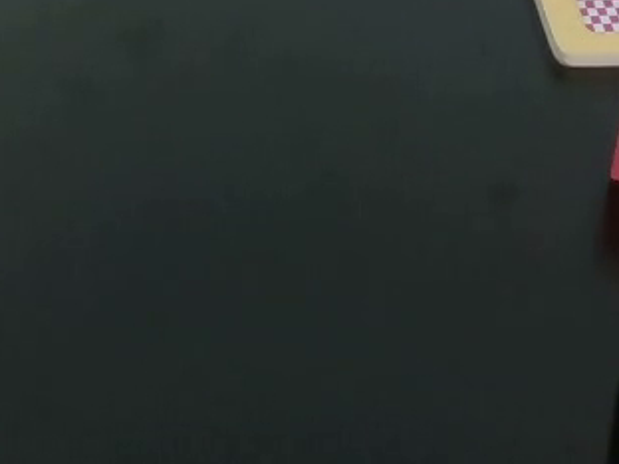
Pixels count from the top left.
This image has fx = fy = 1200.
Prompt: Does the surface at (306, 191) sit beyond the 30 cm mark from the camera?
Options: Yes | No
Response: Yes

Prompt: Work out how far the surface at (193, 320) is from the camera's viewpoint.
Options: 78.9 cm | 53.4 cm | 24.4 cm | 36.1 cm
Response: 36.1 cm

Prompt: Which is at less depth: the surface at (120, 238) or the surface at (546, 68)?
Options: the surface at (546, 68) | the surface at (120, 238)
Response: the surface at (120, 238)

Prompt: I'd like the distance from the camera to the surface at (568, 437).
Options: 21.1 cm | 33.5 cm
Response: 33.5 cm

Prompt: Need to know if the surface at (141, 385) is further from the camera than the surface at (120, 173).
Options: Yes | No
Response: No

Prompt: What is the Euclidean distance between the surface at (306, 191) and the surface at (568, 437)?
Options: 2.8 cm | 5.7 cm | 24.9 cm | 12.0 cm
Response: 12.0 cm

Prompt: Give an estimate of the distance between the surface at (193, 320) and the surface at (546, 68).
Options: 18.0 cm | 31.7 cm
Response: 18.0 cm

